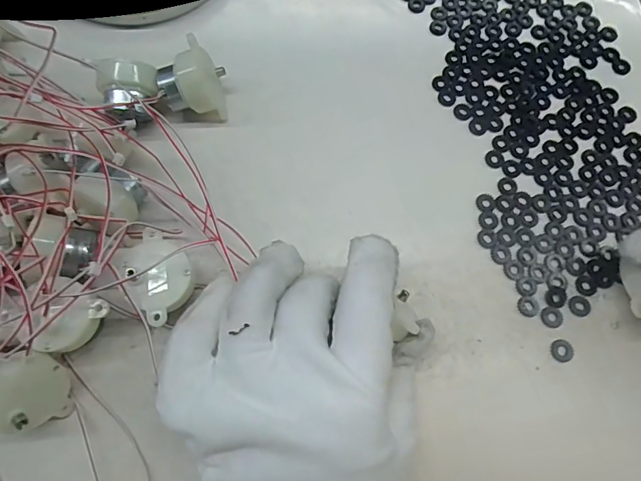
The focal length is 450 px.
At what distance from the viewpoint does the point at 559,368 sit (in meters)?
0.220

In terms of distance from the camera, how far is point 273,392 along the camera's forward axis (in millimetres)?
165

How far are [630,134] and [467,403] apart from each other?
0.608 ft

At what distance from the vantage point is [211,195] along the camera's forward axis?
0.792 feet

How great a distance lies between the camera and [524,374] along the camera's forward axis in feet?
0.722

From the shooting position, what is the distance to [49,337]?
0.629 feet

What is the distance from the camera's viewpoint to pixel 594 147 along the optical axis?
0.262 m

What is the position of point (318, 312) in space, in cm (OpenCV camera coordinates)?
(-0.1, 2.9, 18.0)

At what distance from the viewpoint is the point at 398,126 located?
0.264 m

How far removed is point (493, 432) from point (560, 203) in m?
0.127

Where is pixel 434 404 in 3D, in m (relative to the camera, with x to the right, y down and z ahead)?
(0.053, 0.077, 0.213)

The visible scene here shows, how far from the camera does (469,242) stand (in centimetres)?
24.2

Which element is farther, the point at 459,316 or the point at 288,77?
the point at 288,77

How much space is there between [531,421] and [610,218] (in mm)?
119

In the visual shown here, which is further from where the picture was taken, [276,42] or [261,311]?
[276,42]

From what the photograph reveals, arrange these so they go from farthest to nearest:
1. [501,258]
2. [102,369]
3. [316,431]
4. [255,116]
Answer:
[255,116] > [501,258] > [102,369] > [316,431]

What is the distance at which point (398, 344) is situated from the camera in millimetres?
199

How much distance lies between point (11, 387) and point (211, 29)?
0.217 m

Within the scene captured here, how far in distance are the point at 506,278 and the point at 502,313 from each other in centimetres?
1.9

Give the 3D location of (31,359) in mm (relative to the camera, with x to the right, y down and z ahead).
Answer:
(-117, 48, 183)

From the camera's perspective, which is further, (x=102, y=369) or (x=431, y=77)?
(x=431, y=77)

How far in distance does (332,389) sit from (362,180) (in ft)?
0.417

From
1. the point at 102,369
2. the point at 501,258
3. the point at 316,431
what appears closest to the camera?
the point at 316,431
